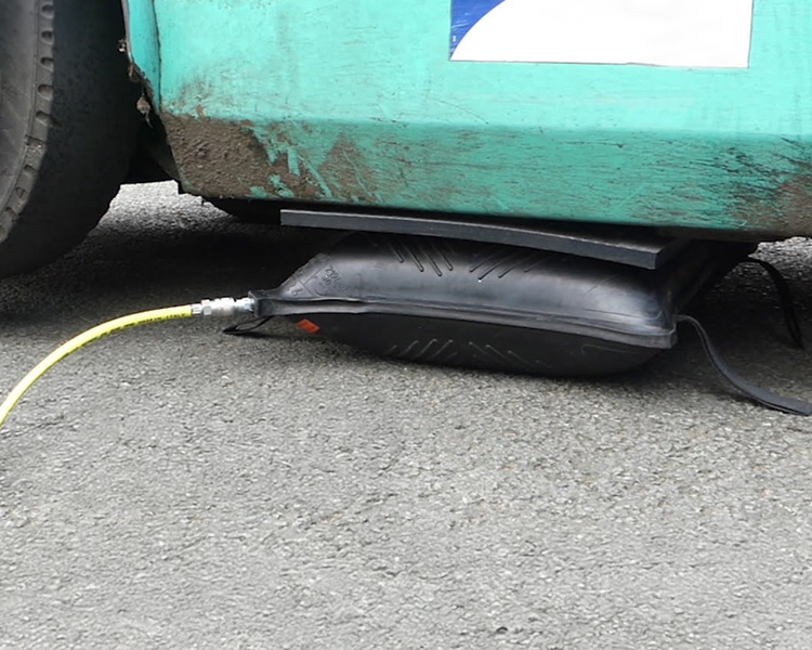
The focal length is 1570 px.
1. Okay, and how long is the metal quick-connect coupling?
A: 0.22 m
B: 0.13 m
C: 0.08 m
C
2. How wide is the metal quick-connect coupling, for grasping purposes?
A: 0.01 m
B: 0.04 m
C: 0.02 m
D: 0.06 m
C
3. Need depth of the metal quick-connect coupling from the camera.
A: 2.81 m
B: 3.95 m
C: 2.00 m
C
